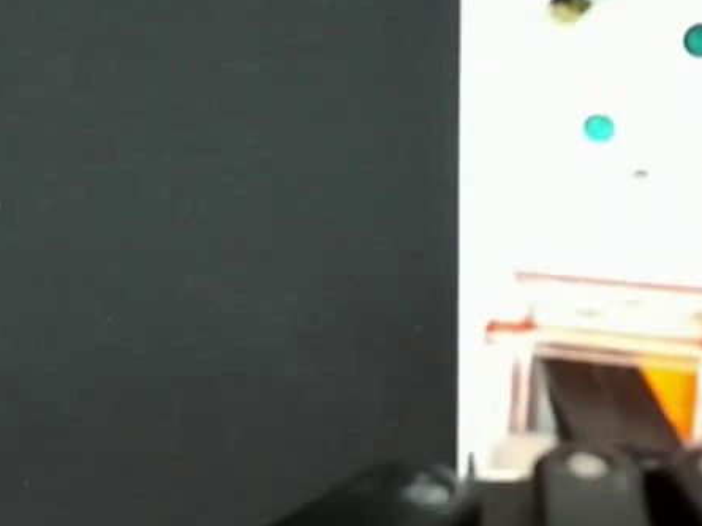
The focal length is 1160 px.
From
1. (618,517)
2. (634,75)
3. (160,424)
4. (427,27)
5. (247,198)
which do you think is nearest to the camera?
(618,517)

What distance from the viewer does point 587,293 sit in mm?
175

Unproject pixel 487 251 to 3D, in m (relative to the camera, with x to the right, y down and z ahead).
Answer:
(0.021, -0.002, 0.176)

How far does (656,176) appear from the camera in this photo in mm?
170

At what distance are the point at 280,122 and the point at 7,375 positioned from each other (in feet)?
0.294

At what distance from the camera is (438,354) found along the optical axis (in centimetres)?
21.9

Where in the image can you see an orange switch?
[671, 394]

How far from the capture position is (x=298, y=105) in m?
0.209

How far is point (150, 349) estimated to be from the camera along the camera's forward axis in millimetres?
238

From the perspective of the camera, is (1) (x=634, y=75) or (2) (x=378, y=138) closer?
(1) (x=634, y=75)

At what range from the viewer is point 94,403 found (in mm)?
248

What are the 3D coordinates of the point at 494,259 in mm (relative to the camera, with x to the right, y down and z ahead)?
(22, 0, 177)

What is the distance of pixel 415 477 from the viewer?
0.396ft

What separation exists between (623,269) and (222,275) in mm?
85

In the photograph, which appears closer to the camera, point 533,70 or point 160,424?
point 533,70

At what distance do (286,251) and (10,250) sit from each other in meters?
0.061

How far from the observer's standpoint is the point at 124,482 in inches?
10.00
